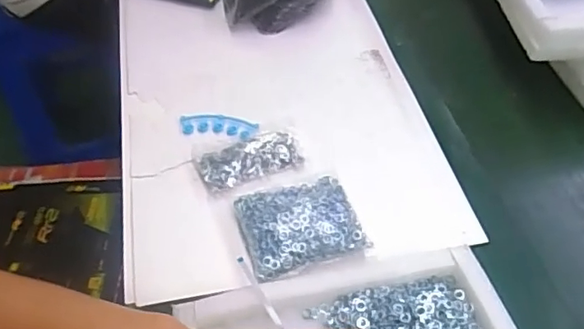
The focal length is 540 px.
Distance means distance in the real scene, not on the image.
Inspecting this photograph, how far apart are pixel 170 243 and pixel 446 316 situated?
314 millimetres

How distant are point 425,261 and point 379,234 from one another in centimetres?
10.2

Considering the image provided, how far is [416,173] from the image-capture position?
0.65m

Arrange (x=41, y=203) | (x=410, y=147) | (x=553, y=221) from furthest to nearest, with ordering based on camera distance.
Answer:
(x=41, y=203) > (x=410, y=147) > (x=553, y=221)

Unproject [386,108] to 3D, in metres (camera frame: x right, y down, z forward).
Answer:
(0.123, -0.074, 0.704)

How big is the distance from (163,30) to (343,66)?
278 mm

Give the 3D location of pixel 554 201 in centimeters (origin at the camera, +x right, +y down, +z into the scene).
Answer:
(30.0, 4.3, 61.4)

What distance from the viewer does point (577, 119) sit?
68.0 cm

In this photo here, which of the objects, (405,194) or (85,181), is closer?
(405,194)

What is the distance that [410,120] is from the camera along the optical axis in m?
0.69

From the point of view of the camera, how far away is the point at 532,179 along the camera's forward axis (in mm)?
633

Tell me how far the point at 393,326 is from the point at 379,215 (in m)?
0.17

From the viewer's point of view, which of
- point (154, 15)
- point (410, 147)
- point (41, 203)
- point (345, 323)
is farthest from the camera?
point (41, 203)

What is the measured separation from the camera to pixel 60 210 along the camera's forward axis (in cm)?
103.8

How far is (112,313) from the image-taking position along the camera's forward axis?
0.44m

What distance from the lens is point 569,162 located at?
643 mm

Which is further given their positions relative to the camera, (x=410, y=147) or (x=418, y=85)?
(x=418, y=85)

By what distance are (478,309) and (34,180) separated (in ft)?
3.06

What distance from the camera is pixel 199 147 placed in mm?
645

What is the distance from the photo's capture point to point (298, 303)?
0.50m

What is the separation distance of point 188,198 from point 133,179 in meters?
0.07

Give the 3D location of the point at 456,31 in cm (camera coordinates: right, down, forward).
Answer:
(24.8, -20.0, 80.9)

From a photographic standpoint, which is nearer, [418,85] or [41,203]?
[418,85]
